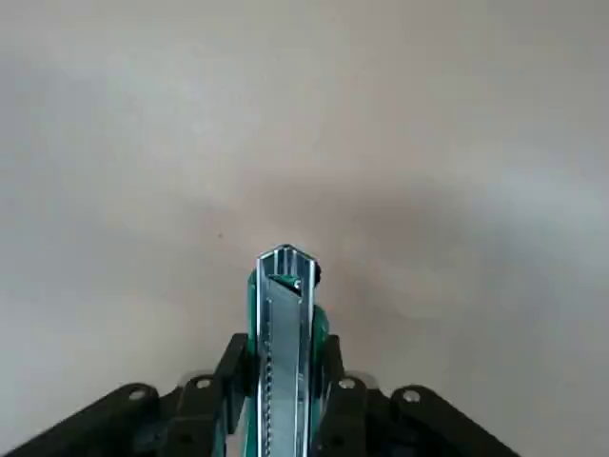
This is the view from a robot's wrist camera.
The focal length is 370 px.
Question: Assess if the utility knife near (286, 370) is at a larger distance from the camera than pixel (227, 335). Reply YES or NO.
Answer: NO

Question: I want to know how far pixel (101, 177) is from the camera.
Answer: 216 millimeters

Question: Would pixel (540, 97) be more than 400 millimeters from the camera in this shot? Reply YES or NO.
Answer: NO

